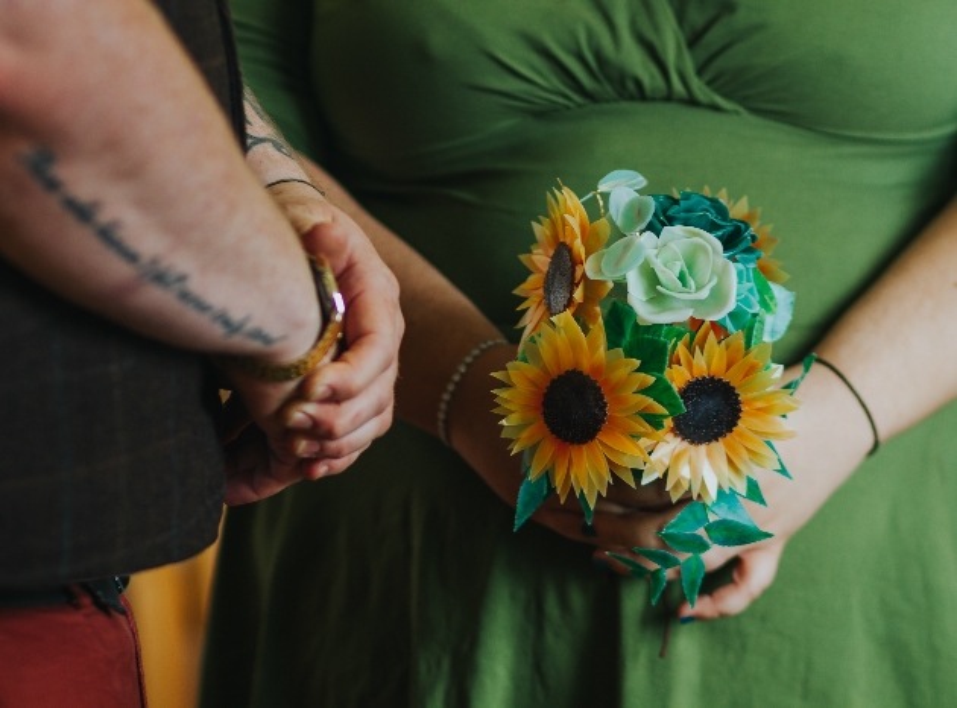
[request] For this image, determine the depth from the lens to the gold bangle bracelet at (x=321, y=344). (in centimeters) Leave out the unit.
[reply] 78.5
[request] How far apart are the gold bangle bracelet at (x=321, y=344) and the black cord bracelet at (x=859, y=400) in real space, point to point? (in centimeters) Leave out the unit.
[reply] 36.8
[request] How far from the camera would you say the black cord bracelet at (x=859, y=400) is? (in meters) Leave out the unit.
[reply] 0.981
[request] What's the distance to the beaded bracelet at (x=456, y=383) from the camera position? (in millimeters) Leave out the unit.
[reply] 996
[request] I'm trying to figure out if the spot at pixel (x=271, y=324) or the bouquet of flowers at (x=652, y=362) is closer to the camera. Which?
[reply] spot at pixel (x=271, y=324)
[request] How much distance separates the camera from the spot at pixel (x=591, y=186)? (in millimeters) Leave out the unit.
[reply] 1024
